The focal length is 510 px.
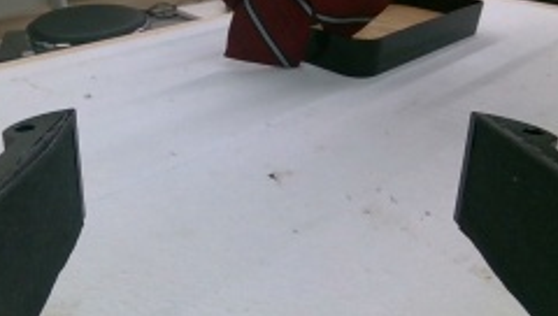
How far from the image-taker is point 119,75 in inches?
14.38

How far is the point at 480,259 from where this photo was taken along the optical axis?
21.9 centimetres

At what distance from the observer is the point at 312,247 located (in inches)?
8.54

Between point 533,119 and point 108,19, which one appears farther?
point 108,19

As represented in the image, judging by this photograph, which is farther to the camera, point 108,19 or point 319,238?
point 108,19

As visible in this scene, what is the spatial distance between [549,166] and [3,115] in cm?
31.1

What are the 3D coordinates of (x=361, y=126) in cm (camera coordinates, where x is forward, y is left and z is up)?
(31.6, -4.9, 2.0)

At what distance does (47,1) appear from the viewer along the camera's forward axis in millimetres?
1835

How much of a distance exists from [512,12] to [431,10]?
0.106 meters

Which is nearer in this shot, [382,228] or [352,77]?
[382,228]

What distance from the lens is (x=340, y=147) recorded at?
0.292 m

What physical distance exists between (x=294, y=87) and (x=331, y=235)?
163 mm

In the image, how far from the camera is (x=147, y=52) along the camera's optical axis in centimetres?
41.4

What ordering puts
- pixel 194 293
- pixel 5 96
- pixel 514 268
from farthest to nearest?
pixel 5 96 > pixel 194 293 > pixel 514 268

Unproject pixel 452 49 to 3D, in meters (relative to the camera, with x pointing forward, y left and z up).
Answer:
(0.451, -0.149, 0.095)

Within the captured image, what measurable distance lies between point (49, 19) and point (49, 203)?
1.316 m

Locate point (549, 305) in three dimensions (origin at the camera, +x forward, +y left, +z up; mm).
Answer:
(80, -39, -21)

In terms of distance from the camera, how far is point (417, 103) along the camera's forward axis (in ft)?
1.150

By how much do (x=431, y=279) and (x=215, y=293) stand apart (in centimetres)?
8.3

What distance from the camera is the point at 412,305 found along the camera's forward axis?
0.194 meters

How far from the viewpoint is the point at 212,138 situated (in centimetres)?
29.2

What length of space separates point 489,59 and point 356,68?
129 millimetres

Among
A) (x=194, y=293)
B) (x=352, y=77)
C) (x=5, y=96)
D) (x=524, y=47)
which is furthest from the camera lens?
(x=524, y=47)
